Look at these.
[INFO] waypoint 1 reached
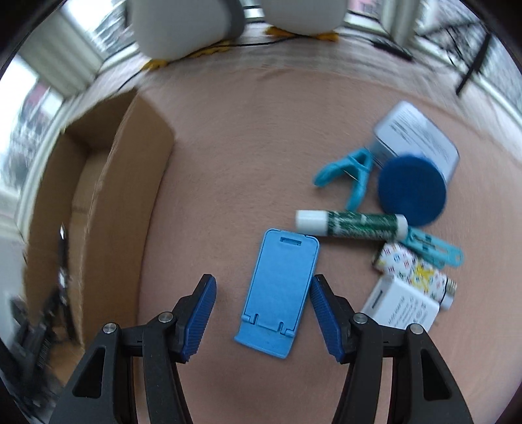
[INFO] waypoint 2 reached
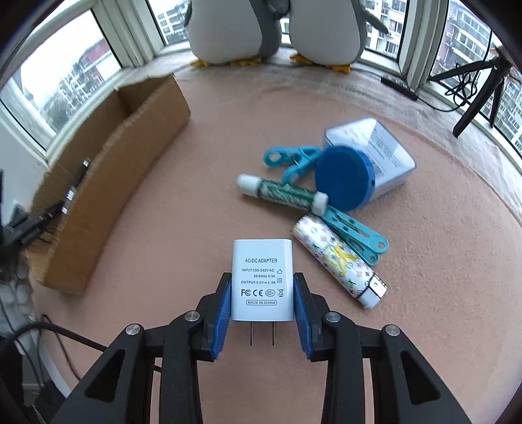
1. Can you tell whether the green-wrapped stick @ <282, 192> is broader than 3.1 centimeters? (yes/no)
No.
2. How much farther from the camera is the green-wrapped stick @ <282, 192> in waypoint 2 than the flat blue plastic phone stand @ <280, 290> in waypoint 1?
3 centimeters.
